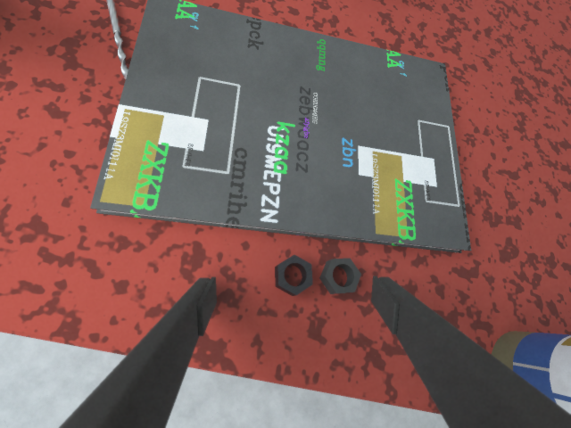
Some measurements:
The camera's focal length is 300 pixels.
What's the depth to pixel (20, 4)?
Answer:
It's about 7.4 in away.
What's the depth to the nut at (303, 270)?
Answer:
It's about 6.7 in away.
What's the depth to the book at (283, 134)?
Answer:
It's about 7.5 in away.
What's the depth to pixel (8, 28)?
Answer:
It's about 7.2 in away.
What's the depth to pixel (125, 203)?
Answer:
It's about 6.2 in away.
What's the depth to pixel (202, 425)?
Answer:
It's about 32.8 in away.
